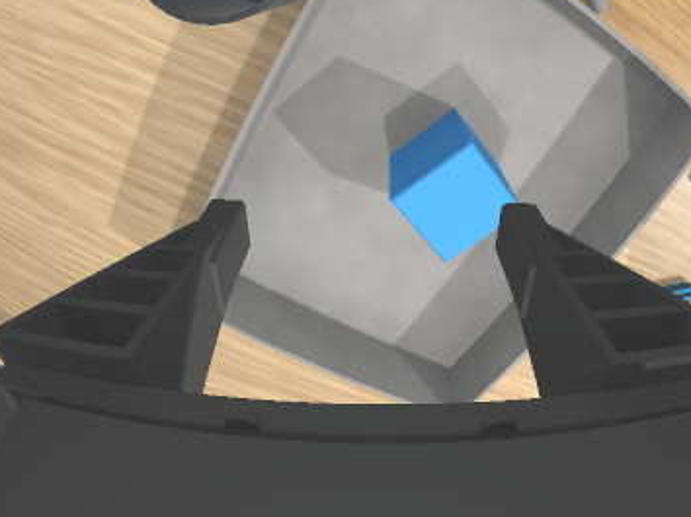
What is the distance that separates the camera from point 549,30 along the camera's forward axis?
0.796 feet

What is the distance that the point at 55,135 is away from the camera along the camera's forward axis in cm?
30.8

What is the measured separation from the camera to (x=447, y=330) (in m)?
0.370

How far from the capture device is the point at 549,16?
9.38 inches

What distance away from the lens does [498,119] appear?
0.907 ft

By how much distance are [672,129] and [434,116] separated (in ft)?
0.506

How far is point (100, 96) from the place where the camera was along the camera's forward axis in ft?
0.950

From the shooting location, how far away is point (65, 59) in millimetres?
276

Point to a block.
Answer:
[447, 186]

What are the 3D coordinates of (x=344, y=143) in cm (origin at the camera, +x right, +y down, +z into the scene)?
(-0.1, -7.1, 29.3)

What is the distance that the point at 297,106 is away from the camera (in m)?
0.282

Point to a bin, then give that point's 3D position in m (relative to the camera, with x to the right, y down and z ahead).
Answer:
[393,82], at (0.027, -0.102, 0.270)

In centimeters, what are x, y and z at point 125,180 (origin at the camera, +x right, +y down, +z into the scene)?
(-15.9, -5.2, 32.3)
